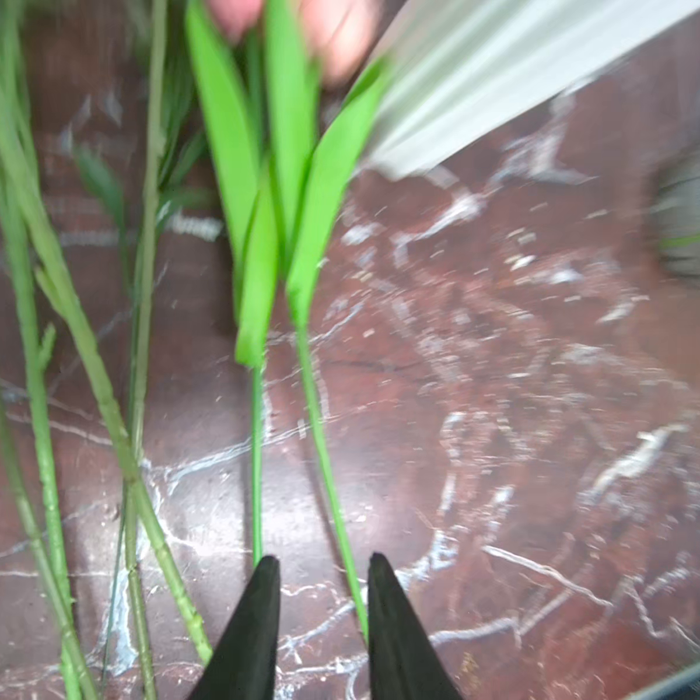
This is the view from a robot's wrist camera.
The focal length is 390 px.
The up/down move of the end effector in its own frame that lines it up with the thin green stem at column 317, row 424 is 3.5 cm down.
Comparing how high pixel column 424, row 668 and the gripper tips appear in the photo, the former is lower.
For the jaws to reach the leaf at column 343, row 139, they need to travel 0.9 cm to the right, 8.7 cm up and 12.2 cm forward.
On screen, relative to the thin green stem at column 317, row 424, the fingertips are lower.
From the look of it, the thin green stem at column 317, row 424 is 20.0 cm from the camera.
